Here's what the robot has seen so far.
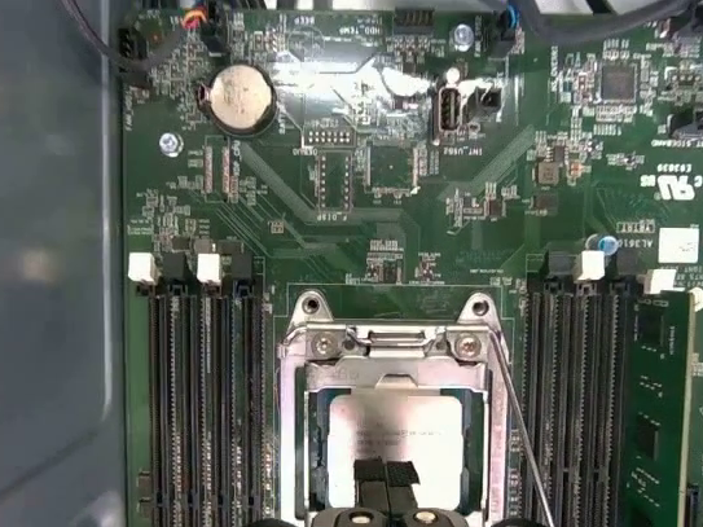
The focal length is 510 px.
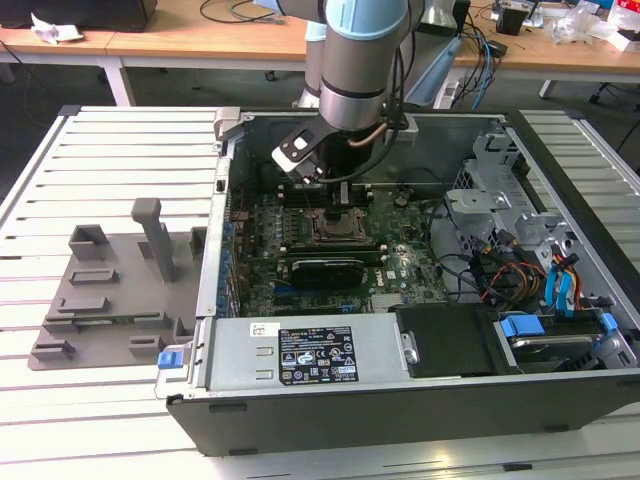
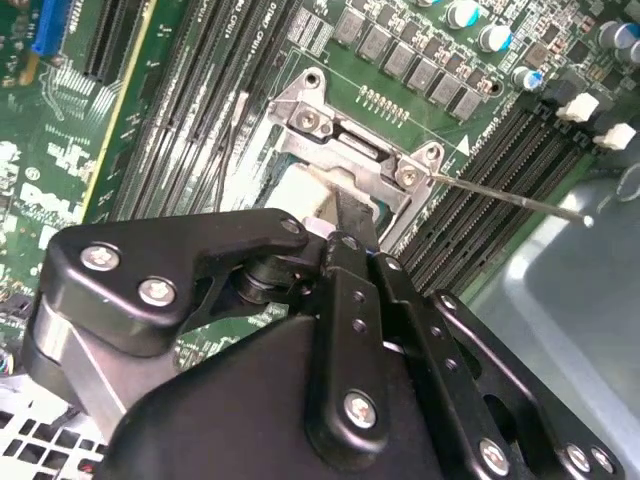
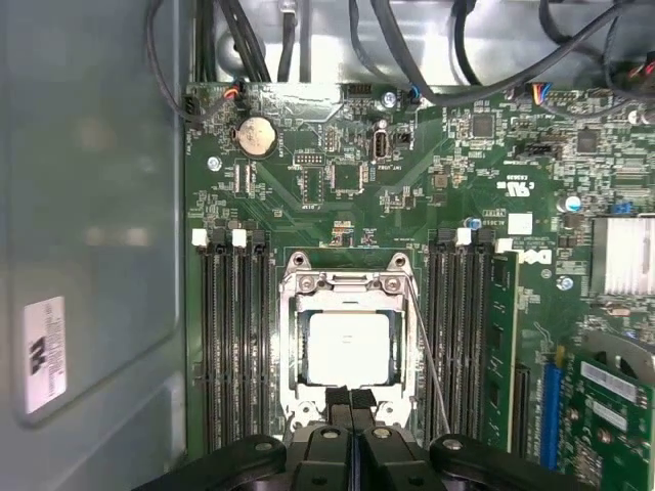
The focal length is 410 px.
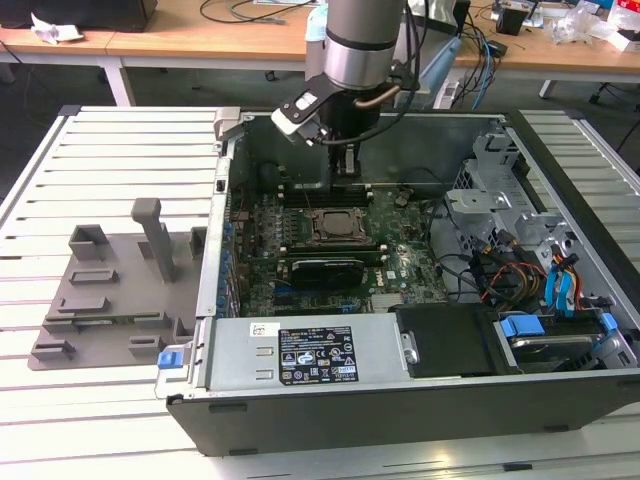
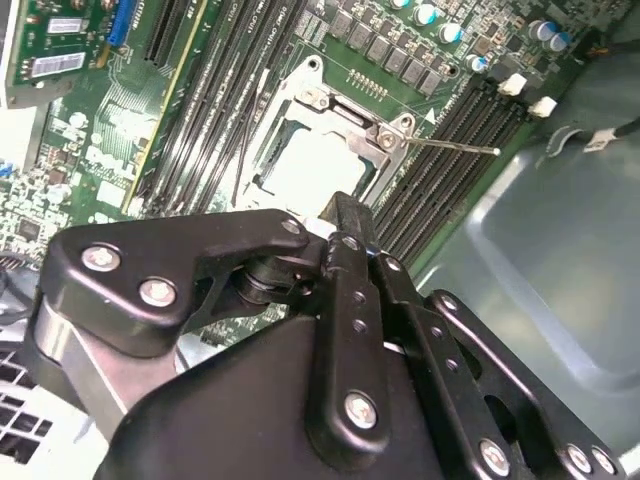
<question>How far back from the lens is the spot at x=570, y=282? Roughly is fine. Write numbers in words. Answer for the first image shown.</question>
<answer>one hundred sixty-four millimetres</answer>
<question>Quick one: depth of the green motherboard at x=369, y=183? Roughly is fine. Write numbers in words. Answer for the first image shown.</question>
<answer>one hundred seventy-three millimetres</answer>
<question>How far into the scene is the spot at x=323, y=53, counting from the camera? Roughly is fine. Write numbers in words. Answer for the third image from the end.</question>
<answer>two hundred thirty-six millimetres</answer>
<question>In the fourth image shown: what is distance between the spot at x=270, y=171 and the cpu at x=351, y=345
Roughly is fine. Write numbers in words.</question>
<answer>one hundred six millimetres</answer>
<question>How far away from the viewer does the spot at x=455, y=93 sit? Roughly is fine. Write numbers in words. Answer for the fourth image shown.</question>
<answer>two hundred fourteen millimetres</answer>
